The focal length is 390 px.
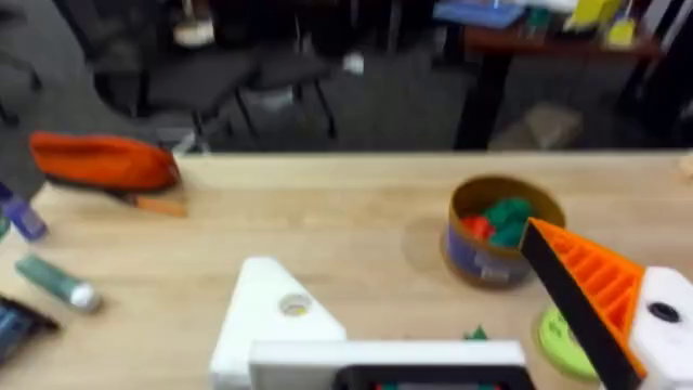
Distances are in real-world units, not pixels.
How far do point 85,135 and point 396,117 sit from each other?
6.190ft

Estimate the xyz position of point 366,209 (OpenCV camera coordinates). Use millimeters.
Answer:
(37, 17, 632)

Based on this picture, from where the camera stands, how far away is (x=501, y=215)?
20.26 inches

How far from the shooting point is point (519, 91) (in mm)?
2658

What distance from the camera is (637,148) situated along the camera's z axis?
86.76 inches

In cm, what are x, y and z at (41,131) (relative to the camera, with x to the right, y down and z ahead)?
(-184.0, -41.1, 240.4)

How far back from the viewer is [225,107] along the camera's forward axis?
8.303 ft

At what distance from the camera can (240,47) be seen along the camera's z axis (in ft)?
7.165

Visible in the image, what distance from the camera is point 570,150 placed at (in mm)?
2198

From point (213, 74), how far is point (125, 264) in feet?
4.696

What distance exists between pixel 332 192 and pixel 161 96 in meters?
1.302

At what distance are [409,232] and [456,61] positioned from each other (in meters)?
2.804

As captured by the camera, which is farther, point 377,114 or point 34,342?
point 377,114

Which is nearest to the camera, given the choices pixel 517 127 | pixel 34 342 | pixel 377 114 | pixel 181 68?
pixel 34 342

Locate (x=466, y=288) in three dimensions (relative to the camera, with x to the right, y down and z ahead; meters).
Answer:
(0.163, 0.119, 0.522)

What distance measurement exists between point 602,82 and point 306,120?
82.27 inches

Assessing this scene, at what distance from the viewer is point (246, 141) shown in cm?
225.6

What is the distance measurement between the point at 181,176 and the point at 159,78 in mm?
1310

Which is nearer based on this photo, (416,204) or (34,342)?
(34,342)

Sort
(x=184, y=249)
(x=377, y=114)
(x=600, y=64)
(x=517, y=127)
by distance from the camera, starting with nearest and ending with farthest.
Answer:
(x=184, y=249), (x=517, y=127), (x=377, y=114), (x=600, y=64)

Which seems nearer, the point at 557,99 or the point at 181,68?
the point at 181,68

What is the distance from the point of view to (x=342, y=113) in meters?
2.497

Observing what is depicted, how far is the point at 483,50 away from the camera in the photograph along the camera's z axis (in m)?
1.405
